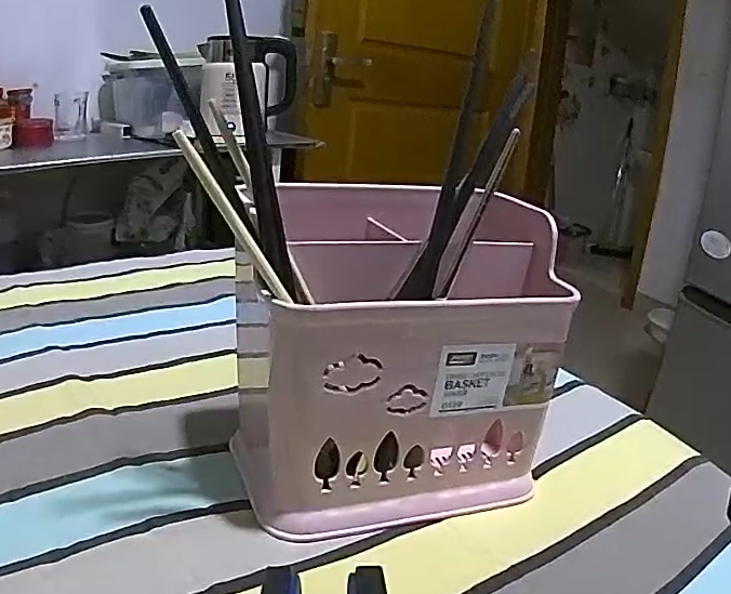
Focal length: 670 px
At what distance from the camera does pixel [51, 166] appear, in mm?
1138 mm, roughly.

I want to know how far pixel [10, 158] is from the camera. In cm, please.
Its depth is about 119 cm.

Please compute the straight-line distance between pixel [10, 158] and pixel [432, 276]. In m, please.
approx 1.20 m

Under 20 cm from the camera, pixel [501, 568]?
No

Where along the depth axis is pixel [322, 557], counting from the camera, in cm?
It's roughly 27 cm from the lens.

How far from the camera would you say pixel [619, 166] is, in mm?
It's about 3971 mm away.

